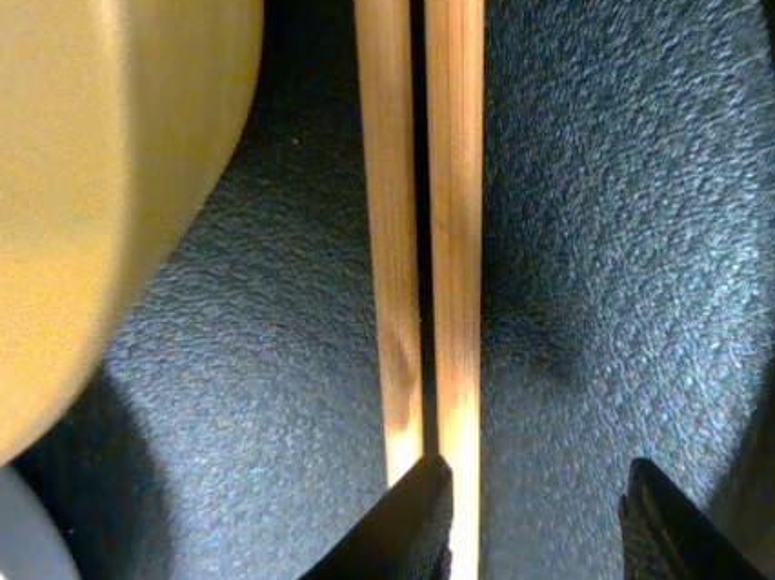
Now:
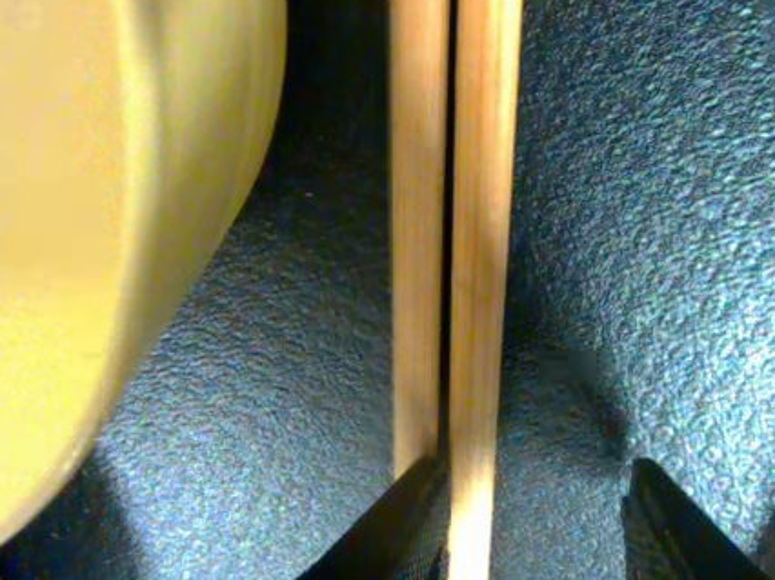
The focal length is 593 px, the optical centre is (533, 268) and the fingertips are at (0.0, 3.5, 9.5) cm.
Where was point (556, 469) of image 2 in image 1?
[538, 398]
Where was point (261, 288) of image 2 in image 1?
[256, 231]
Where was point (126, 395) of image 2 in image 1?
[141, 334]
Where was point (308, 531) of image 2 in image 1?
[313, 458]
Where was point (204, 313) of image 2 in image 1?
[206, 256]
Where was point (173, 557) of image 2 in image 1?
[194, 483]
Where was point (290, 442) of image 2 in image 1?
[291, 376]
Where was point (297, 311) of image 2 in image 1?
[291, 253]
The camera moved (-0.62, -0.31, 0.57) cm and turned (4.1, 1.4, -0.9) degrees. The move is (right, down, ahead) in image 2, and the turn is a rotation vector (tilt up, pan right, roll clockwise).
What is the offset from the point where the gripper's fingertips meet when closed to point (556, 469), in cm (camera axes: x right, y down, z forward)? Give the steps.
Same point in image 1: (538, 398)
Lens distortion: small
Corrected for the turn = (538, 398) rotated by (-4.1, -1.4, 0.9) degrees = (521, 443)
Shift in x = 521 - 556 = -35 px
Pixels from centre = 521 - 533 = -12 px
Depth = (focal length · move right - pixels from centre · move ahead) / shift = (593 · (-0.62) - (-12) · 0.57) / (-35) = (-367.66 - (-6.84)) / (-35) = -360.82 / (-35) = 10.3 cm
Right of the camera = (x - centre x) · depth / focal length = (556 - 533) · 10.3 / 593 = 0.4 cm
Down from the camera = (y - centre y) · depth / focal length = (469 - 268) · 10.3 / 593 = 3.5 cm
From the fingertips = (right, down, depth) - fingertips = (0.4, 3.5, 10.3) - (0.0, 3.5, 9.5) = (0.4, 0.0, 0.8) cm
Between the fingers? maybe
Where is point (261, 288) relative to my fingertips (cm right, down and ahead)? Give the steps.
Same point in image 1: (256, 231)
Lens distortion: small
Corrected for the turn = (256, 231) rotated by (-4.1, -1.4, 0.9) degrees = (239, 269)
Shift in x = 239 - 261 = -22 px
Pixels from centre = 239 - 533 = -294 px
Depth = (focal length · move right - pixels from centre · move ahead) / shift = (593 · (-0.62) - (-294) · 0.57) / (-22) = (-367.66 - (-167.58)) / (-22) = -200.08 / (-22) = 9.1 cm
Right of the camera = (x - centre x) · depth / focal length = (261 - 533) · 9.1 / 593 = -4.2 cm
Down from the camera = (y - centre y) · depth / focal length = (288 - 268) · 9.1 / 593 = 0.3 cm
From the fingertips = (right, down, depth) - fingertips = (-4.2, 0.3, 9.1) - (0.0, 3.5, 9.5) = (-4.2, -3.2, -0.4) cm
Between the fingers? no
